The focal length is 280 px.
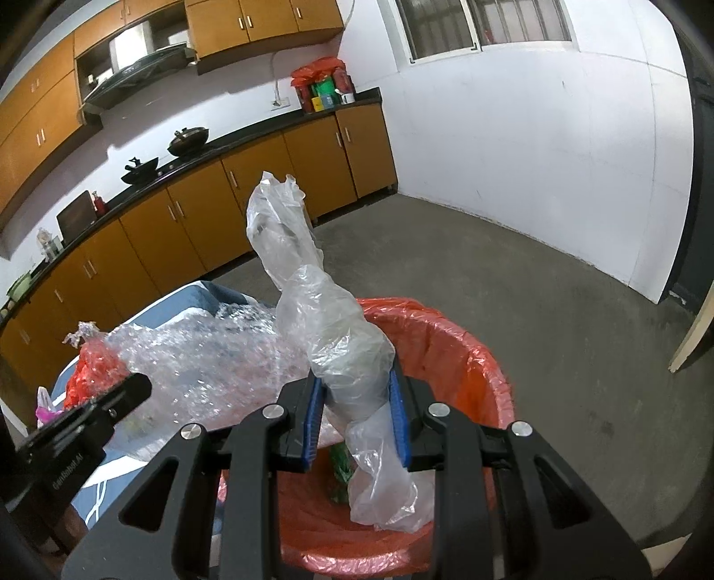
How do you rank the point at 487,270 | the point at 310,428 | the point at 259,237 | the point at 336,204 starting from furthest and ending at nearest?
the point at 336,204 → the point at 487,270 → the point at 259,237 → the point at 310,428

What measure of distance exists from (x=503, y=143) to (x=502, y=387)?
1313 millimetres

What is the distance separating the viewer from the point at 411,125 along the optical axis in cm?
154.7

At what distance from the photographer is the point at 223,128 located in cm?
169.6

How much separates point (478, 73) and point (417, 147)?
2.420 feet

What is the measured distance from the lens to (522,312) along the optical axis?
0.862 m

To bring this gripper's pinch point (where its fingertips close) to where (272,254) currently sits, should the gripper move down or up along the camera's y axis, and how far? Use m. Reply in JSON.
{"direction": "up", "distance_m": 0.051}

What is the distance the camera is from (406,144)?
168.9 centimetres

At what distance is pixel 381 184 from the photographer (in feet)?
6.481

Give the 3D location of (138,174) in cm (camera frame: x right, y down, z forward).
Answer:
(-143.3, -76.1, 126.4)

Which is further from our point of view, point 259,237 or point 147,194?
point 147,194

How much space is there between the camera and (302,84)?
1697mm

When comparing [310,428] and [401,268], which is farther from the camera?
[401,268]

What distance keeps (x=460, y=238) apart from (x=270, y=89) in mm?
1868

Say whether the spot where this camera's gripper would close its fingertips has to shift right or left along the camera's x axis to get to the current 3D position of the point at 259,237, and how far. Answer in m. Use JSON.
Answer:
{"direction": "left", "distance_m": 0.042}

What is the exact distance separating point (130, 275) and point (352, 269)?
1.456 m

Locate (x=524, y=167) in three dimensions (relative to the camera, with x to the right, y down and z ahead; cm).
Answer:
(79.4, -57.8, 102.8)

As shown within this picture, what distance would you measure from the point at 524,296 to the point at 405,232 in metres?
0.804

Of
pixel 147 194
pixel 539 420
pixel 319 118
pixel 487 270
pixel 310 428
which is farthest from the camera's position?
pixel 319 118

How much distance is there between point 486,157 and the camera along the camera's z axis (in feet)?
3.942

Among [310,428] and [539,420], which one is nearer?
[310,428]

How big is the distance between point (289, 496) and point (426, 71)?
5.940 feet

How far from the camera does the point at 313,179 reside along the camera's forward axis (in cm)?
171.7

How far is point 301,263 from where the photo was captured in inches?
4.37

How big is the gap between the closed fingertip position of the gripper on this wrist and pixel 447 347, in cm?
17.1

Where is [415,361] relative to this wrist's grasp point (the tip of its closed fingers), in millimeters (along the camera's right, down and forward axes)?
(71, 50, 193)

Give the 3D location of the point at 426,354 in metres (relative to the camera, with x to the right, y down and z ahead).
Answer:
(0.080, 0.073, 0.302)
